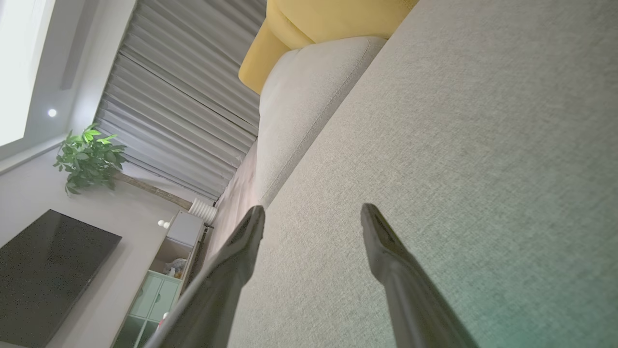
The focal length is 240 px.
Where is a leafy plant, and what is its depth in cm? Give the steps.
Location: (91, 158)
Endpoints: (85, 129), (93, 184)
Size in pixels = √((93 - 85)² + (184 - 129)²) = 56 px
Actual size ≈ 66.7 cm
Distance = focal length · actual size / size in pixels = 240 · 66.7 / 56 = 285.9 cm
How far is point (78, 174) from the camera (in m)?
2.670
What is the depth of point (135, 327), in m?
1.886
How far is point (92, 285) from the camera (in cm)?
211.4
